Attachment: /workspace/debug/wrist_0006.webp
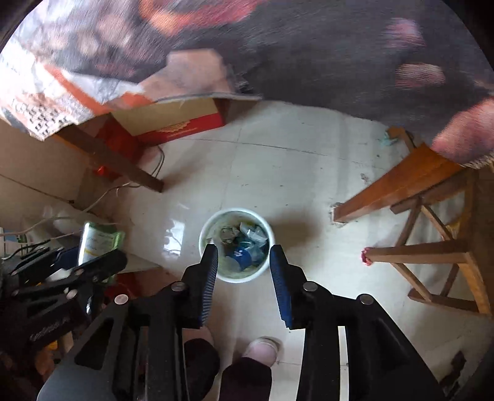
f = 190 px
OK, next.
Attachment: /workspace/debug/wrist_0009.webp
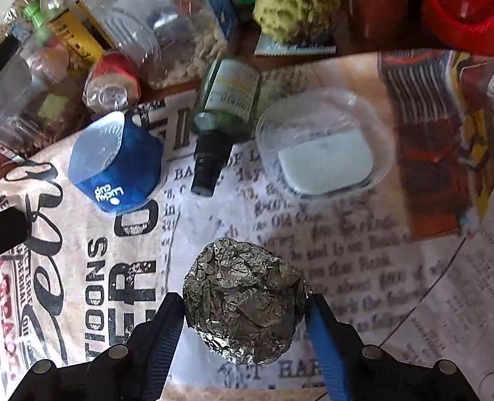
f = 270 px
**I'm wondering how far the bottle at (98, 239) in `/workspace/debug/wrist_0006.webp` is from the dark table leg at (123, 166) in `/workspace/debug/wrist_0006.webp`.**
I'd say 47.1 cm.

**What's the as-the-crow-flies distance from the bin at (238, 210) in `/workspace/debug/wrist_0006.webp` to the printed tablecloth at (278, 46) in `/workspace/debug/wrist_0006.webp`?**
40.5 cm

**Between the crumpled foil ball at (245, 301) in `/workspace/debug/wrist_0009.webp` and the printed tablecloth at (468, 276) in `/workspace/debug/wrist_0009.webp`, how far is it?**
Estimated: 12.2 cm.

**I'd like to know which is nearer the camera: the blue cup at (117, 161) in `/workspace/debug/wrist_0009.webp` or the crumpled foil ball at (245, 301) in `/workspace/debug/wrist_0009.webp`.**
The crumpled foil ball, I think.

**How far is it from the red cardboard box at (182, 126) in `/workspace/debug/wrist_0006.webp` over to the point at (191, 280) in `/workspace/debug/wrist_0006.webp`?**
approx 70.8 cm

